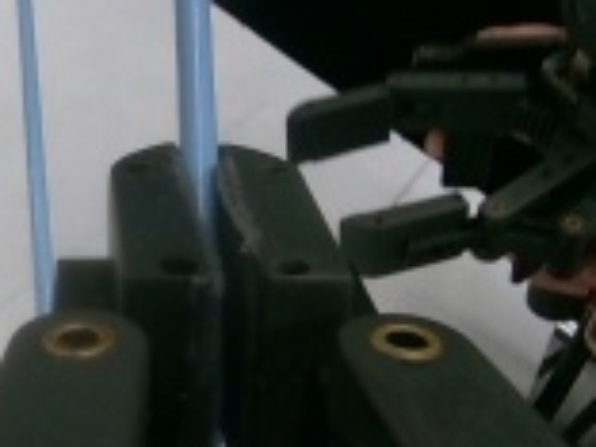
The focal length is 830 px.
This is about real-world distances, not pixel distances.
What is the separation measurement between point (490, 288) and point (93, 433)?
1.368ft

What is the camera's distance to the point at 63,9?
458mm

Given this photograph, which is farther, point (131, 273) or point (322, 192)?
point (322, 192)

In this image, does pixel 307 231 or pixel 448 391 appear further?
pixel 307 231

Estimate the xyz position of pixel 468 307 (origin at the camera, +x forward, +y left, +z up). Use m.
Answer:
(0.444, -0.084, -0.044)

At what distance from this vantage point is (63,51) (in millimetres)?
431

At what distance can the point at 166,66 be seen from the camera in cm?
47.0

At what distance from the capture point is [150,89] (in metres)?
0.45

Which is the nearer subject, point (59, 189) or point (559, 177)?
point (559, 177)

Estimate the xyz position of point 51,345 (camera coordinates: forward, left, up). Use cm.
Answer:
(7.6, 2.4, -1.2)

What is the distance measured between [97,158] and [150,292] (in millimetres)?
314

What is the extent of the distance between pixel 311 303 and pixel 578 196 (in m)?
0.22

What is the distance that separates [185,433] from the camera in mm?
90

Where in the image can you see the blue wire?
(192,63)

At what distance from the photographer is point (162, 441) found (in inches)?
3.53

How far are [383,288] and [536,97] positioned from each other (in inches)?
5.11

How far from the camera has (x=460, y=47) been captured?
34.5 centimetres

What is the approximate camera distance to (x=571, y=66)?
1.055 feet
